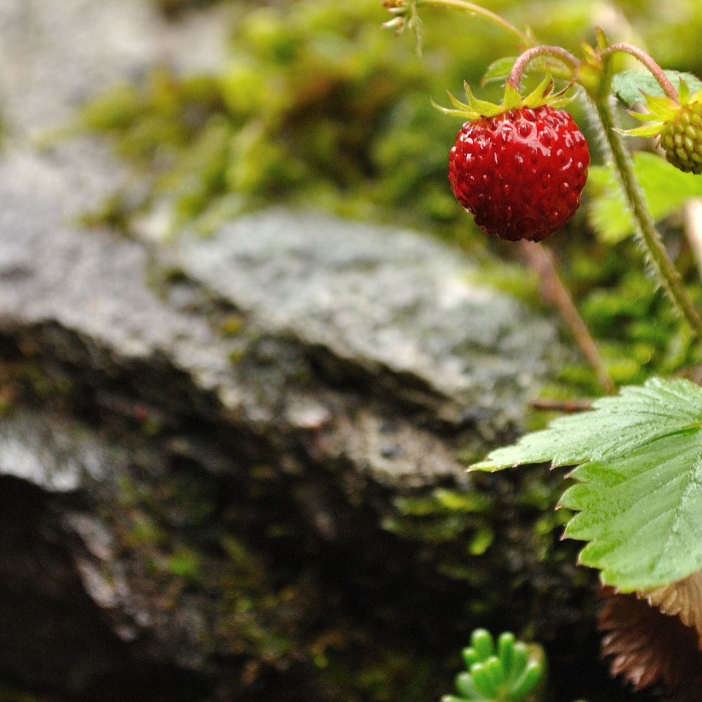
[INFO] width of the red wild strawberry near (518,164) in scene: 0.5 inches
